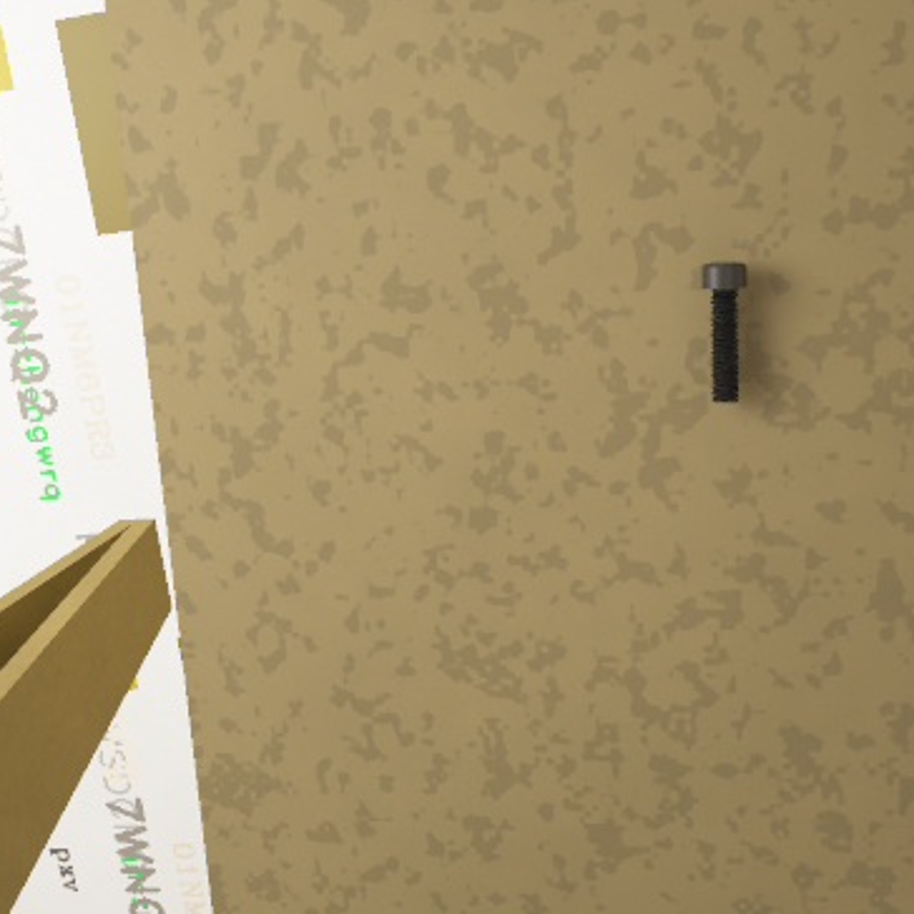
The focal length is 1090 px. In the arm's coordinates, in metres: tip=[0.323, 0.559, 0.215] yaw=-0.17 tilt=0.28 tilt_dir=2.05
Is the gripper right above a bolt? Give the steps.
Bolt: pixel (724, 327)
Where the gripper would land: (747, 325)
Offset right in the picture ≈ -0.007 m
Offset up in the picture ≈ 0.000 m
Picture right, in the arm's axes = (cos(yaw), sin(yaw)) = (cos(-0.17), sin(-0.17)) = (0.986, -0.169)
Picture up, in the arm's axes = (-sin(yaw), cos(yaw)) = (0.169, 0.986)
Move = offset right × picture right + offset up × picture up = -0.007 × (0.986, -0.169) + 0.000 × (0.169, 0.986) = (-0.007, 0.001) m
Goal = tip + move = (0.323, 0.559) + (-0.007, 0.001) = (0.316, 0.560) m
Distance to move = √((-0.007)² + 0.001²) = 0.007 m
Lined up (within 0.02 m)? 0.007 < 0.02, so yes
